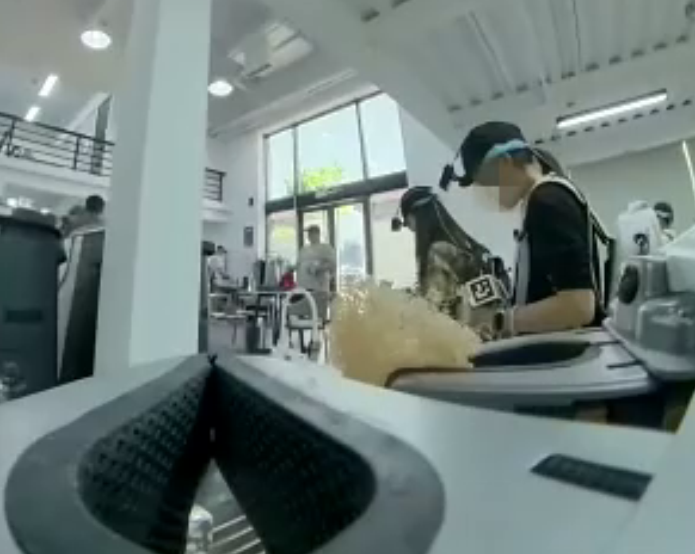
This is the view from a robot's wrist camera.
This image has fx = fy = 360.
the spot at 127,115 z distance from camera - 92 cm
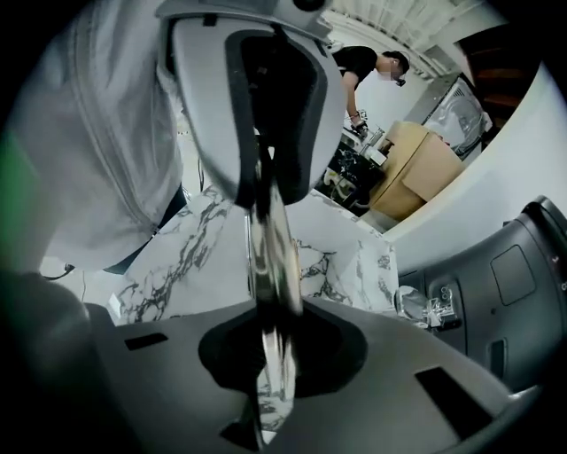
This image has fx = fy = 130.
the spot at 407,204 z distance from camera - 55 cm
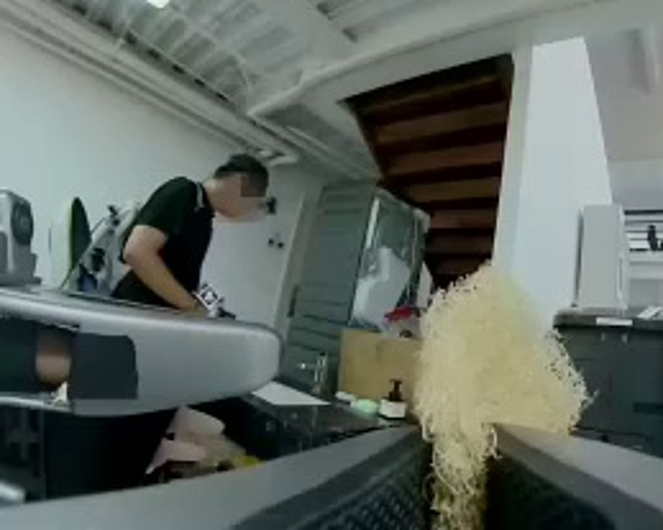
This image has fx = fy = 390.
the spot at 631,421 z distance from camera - 106 cm
